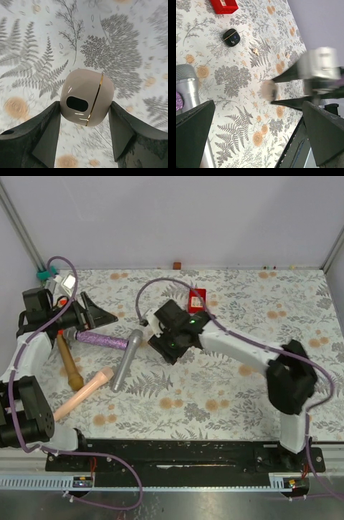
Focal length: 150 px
(1) depth from camera for the tiny tan scrap at 254,51
a: 49.6 cm
b: 32.3 cm
Solution: a
(2) Measure the sideways offset of the tiny tan scrap at 254,51 from the jaws.
Solution: left by 1.6 cm
